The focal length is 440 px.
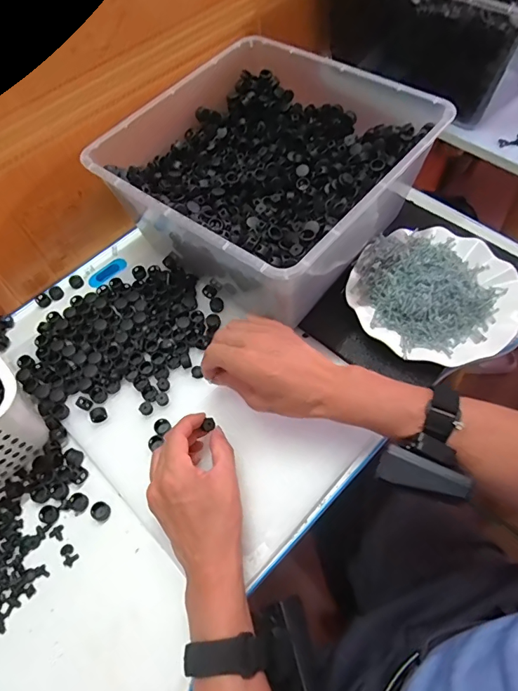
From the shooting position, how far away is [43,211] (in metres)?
0.525

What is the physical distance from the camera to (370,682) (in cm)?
44.4

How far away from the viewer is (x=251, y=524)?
16.65 inches

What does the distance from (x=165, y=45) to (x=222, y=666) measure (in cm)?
66.2

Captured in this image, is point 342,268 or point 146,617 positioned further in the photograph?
point 342,268

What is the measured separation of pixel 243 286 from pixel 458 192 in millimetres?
1104

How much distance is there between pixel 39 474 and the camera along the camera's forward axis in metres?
0.459

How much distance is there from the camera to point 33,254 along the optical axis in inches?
21.71

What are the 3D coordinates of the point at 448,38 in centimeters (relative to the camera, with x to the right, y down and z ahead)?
(22.7, -36.7, 53.1)

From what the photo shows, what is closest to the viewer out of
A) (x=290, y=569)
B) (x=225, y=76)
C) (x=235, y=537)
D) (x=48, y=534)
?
(x=235, y=537)

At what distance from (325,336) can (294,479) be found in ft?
0.546

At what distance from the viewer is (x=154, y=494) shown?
37.7cm

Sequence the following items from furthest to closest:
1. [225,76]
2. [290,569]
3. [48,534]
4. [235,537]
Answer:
1. [290,569]
2. [225,76]
3. [48,534]
4. [235,537]

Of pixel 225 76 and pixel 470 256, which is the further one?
pixel 225 76

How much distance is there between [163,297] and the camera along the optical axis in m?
0.550

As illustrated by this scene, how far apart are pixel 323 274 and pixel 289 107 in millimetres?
250

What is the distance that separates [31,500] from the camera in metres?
0.449

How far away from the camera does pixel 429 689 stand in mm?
337

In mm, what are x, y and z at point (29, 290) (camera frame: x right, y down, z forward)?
(-305, -73, 589)

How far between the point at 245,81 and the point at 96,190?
0.815ft

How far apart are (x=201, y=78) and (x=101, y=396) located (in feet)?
1.349

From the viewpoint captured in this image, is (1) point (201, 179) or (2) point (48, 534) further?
(1) point (201, 179)

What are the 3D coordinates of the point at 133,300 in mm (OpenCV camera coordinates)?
(-156, -55, 550)
